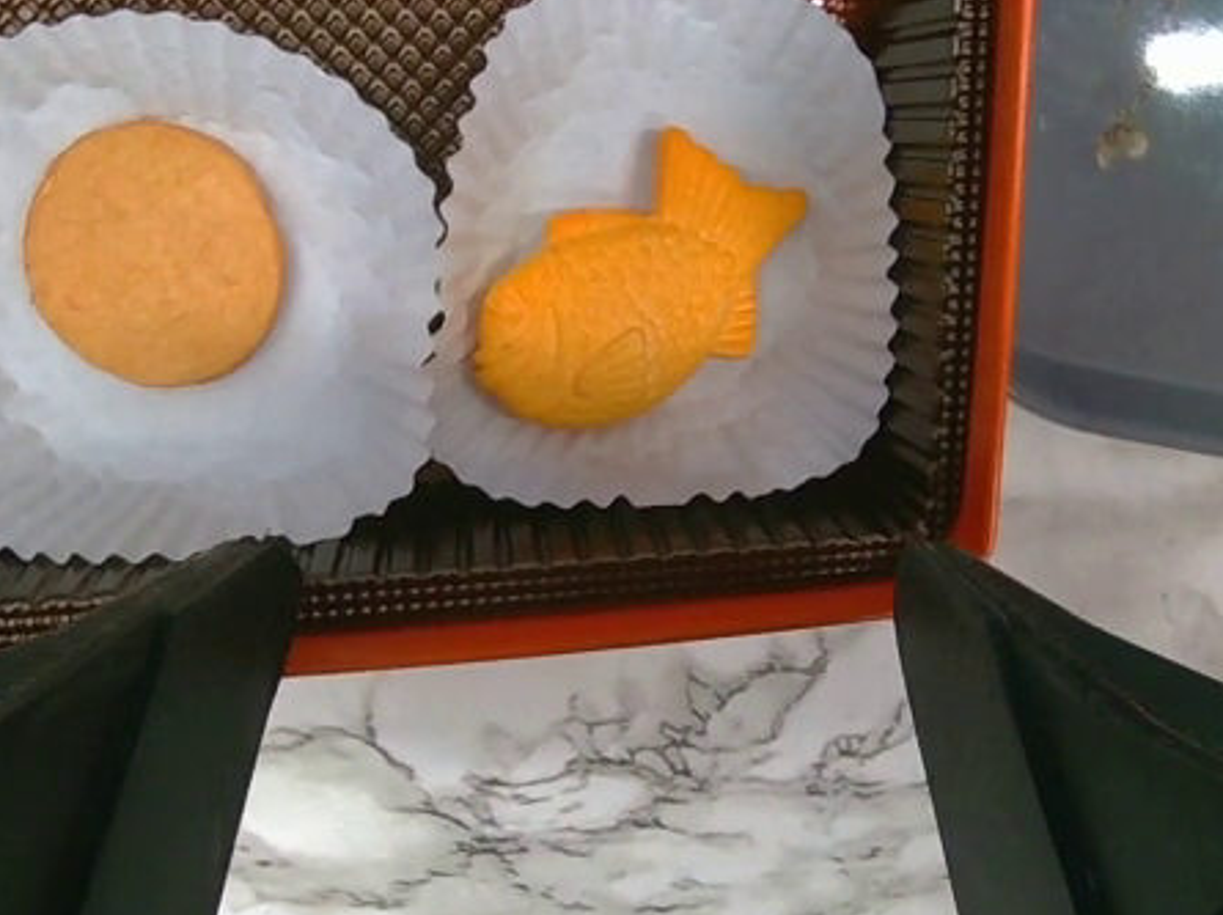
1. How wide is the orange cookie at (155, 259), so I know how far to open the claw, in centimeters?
roughly 4.2 cm
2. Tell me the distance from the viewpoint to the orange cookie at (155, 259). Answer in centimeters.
17.8 cm.
